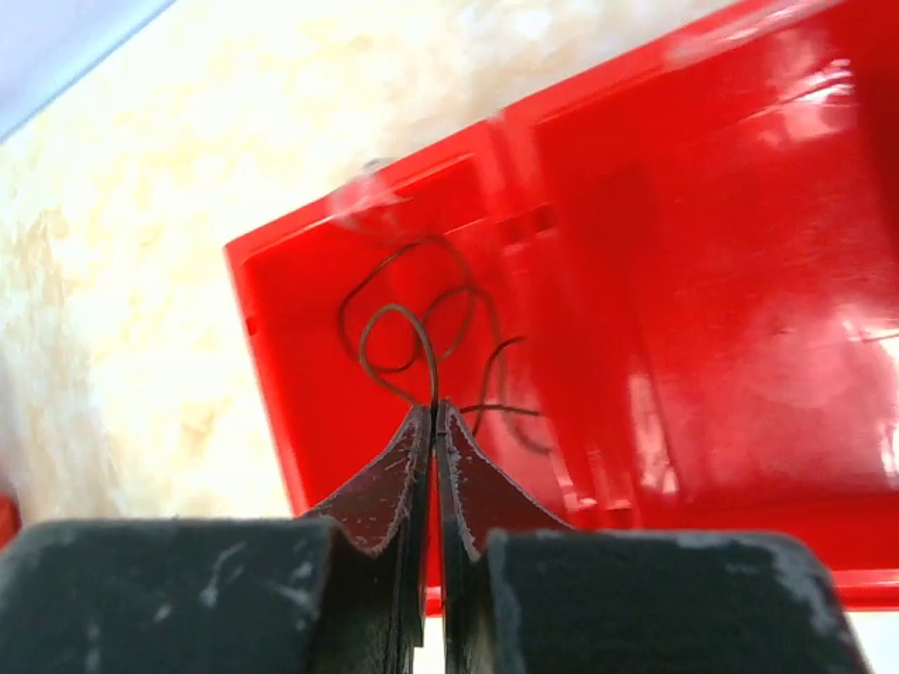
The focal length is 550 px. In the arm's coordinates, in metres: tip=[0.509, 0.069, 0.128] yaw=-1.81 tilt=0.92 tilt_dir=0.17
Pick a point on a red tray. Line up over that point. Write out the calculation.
Red tray: pixel (676, 216)
Where the gripper would land: (549, 377)
Gap right in the image ≈ 0.050 m
Gap up in the image ≈ 0.065 m
Image right, in the arm's axes = (cos(yaw), sin(yaw)) = (cos(-1.81), sin(-1.81)) = (-0.237, -0.972)
Image up, in the arm's axes = (-sin(yaw), cos(yaw)) = (0.972, -0.237)
Move = gap right × image right + gap up × image up = 0.050 × (-0.237, -0.972) + 0.065 × (0.972, -0.237) = (0.051, -0.064) m
New position = tip + move = (0.509, 0.069) + (0.051, -0.064) = (0.560, 0.005) m
Distance to move = √(0.051² + (-0.064)²) = 0.082 m
Lined up already (within 0.02 m)? 0.082 ≥ 0.02, so no
